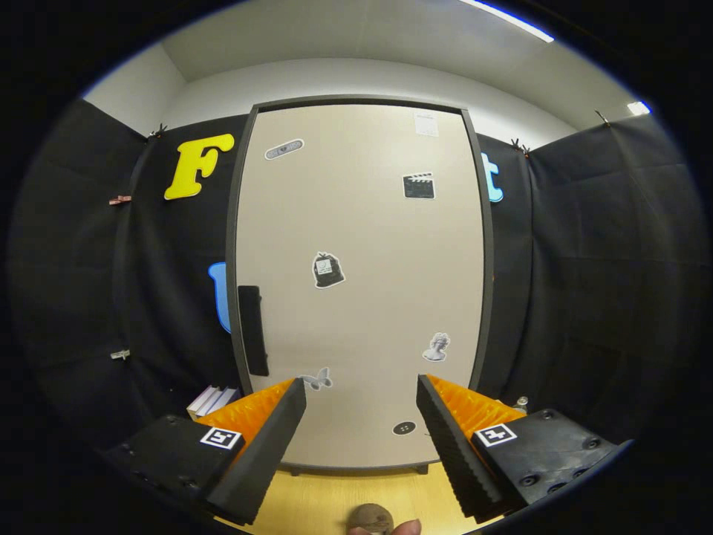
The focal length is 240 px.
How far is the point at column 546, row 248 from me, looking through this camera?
79.2 centimeters
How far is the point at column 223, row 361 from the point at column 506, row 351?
117.5 centimeters
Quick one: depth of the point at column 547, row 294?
77.9 centimeters
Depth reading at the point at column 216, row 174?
70.5 centimeters
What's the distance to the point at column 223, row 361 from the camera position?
71.9 centimeters
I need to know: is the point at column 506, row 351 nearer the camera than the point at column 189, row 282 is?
no
